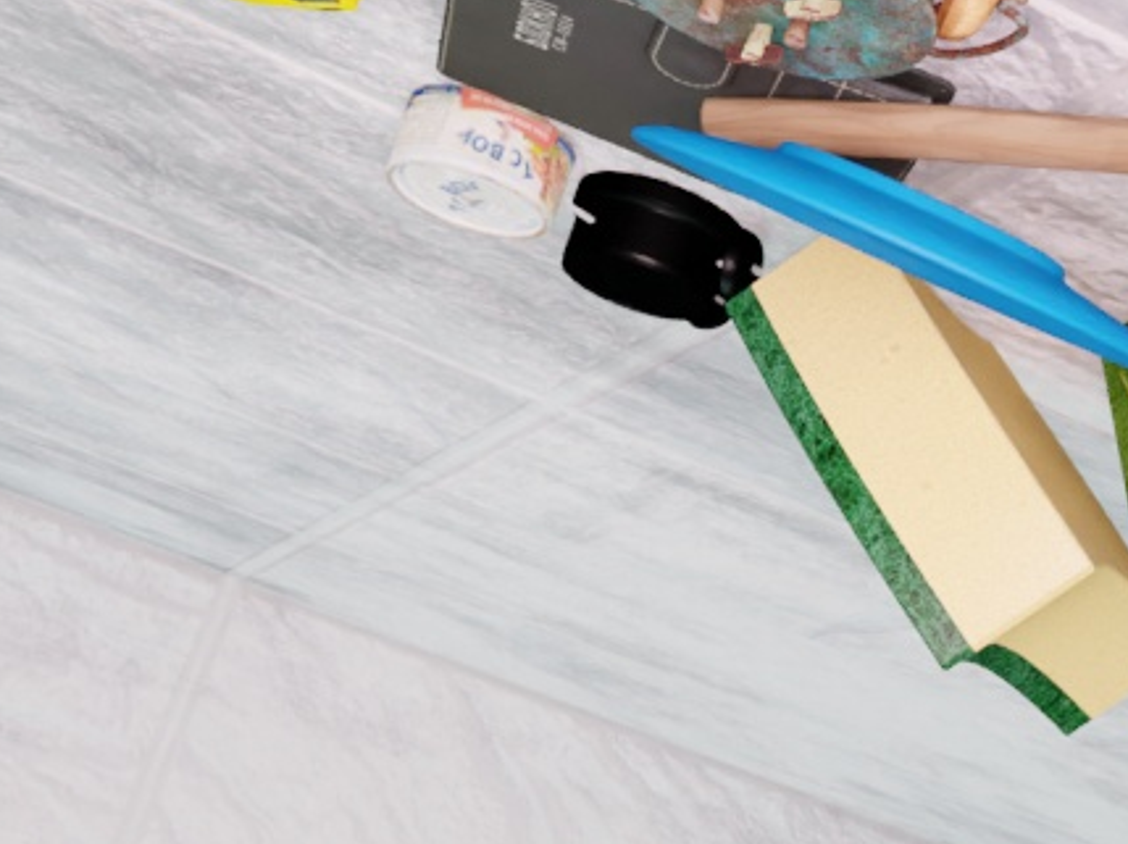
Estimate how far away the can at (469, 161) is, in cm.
116.9
